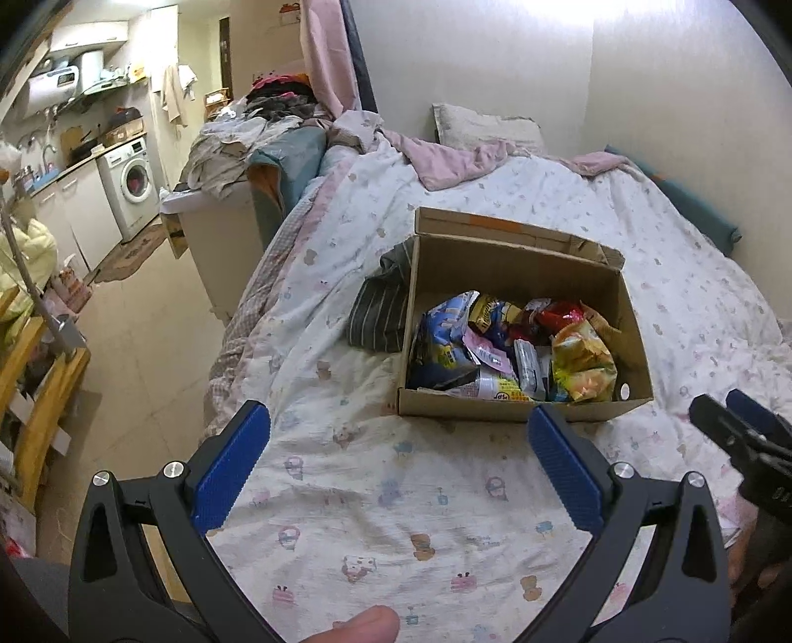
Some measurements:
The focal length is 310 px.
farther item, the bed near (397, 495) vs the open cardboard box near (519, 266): the open cardboard box
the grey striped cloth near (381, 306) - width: 6.5 cm
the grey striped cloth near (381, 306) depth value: 39.1 cm
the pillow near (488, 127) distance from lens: 133.0 cm
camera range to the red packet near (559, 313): 33.8 cm
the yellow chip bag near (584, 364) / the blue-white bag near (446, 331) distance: 13.8 cm
